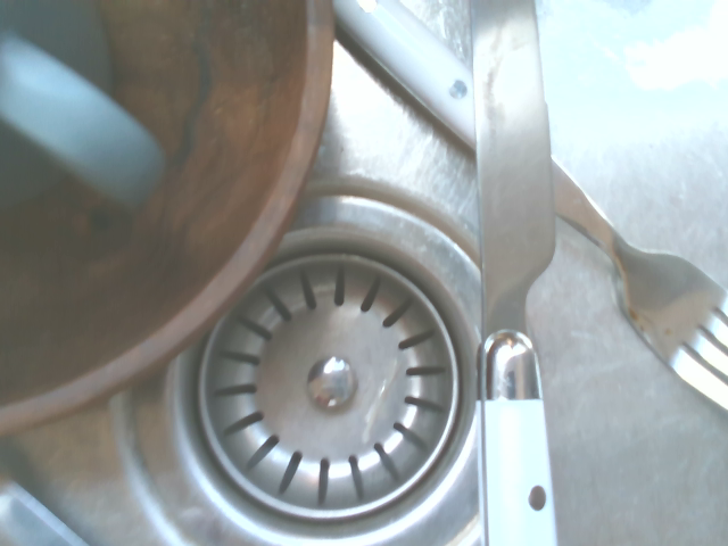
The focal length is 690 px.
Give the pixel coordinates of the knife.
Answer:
(515,216)

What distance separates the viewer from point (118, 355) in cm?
14.3

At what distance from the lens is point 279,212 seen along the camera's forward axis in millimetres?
151

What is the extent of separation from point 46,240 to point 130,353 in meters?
0.07

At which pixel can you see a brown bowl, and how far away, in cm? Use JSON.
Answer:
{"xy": [205, 172], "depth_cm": 19.6}

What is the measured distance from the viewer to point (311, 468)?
0.21 meters

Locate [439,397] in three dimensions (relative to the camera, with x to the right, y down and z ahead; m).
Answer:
(0.023, 0.041, 0.215)

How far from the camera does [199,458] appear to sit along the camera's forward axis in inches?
7.99

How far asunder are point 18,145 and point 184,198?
0.169 feet

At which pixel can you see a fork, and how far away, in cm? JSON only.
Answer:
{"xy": [672, 314], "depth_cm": 20.6}

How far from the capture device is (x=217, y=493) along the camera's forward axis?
20.1cm

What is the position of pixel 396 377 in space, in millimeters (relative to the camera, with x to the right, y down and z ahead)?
(10, 35, 218)

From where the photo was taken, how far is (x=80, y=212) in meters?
0.20

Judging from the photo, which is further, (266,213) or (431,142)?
(431,142)

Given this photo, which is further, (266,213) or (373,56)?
(373,56)

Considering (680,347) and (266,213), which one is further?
(680,347)

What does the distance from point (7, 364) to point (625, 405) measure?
17.3cm

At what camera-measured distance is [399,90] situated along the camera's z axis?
214 mm

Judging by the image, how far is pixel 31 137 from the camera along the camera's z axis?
4.90 inches

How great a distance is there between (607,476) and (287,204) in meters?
0.12

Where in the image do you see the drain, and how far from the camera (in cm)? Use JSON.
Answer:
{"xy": [330, 380], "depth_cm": 21.7}
